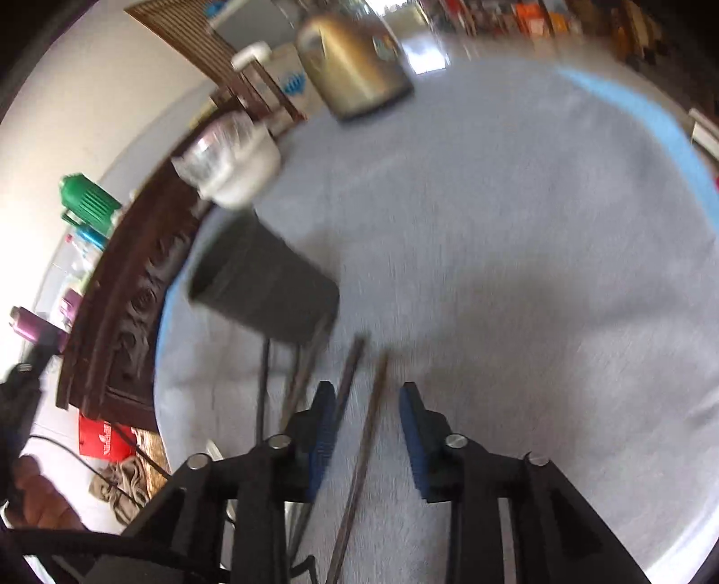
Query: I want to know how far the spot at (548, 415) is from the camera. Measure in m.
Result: 0.100 meters
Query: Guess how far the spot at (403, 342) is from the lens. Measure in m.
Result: 0.155 meters
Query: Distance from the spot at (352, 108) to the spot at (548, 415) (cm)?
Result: 44.4 centimeters
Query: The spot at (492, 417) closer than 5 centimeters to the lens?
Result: no
